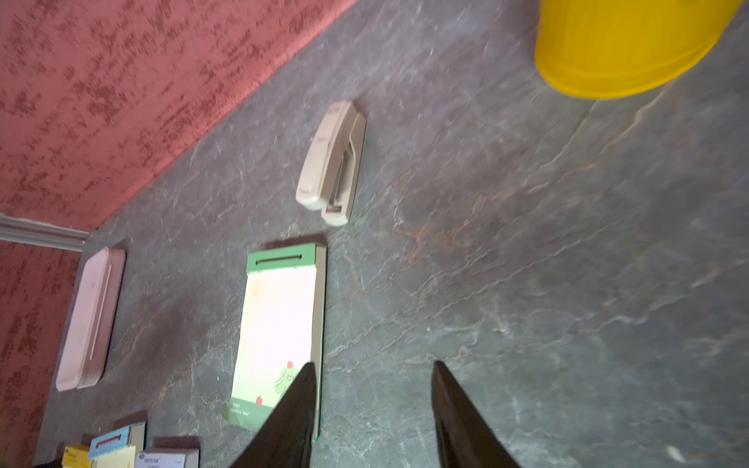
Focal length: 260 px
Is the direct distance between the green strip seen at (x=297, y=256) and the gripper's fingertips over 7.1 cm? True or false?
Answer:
true
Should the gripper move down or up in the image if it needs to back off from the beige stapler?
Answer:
down
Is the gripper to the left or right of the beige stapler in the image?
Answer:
right
